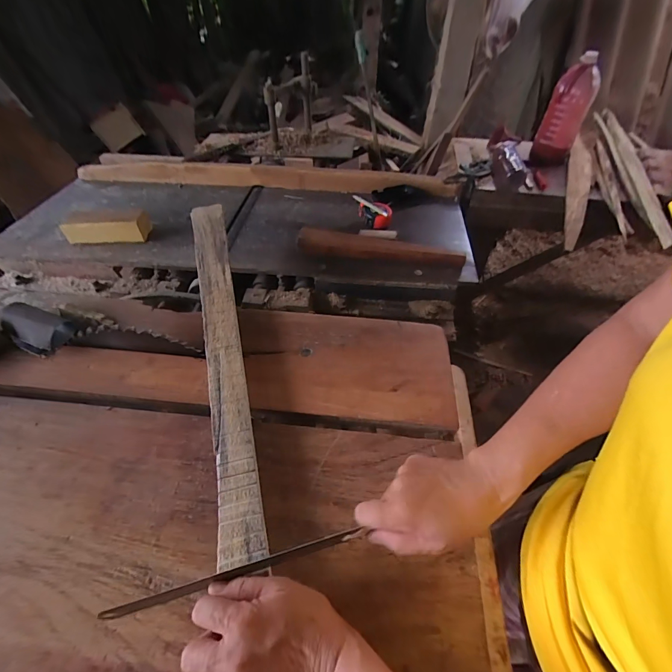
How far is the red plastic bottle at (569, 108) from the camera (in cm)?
127.5
